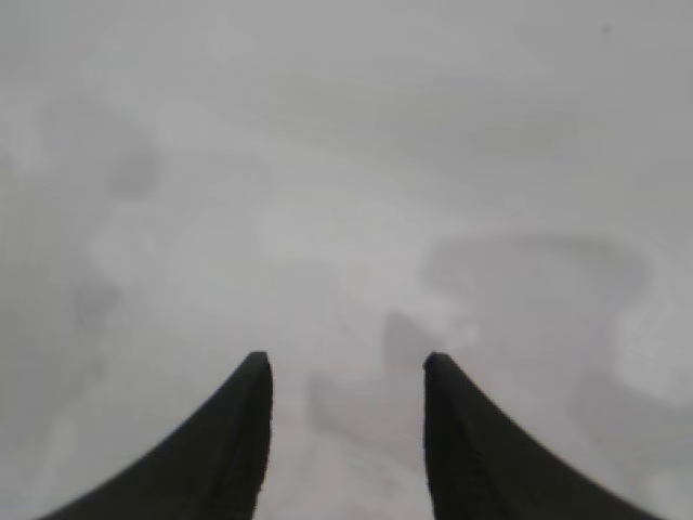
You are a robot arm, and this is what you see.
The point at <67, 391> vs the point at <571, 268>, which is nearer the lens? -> The point at <571, 268>
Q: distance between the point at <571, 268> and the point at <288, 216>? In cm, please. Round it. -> 15cm
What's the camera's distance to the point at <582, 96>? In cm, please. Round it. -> 27cm
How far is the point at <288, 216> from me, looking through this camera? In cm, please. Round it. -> 31cm
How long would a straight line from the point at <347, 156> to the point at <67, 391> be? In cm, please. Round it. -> 21cm
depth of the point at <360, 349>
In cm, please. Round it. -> 28cm
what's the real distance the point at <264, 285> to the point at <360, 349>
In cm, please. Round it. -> 6cm
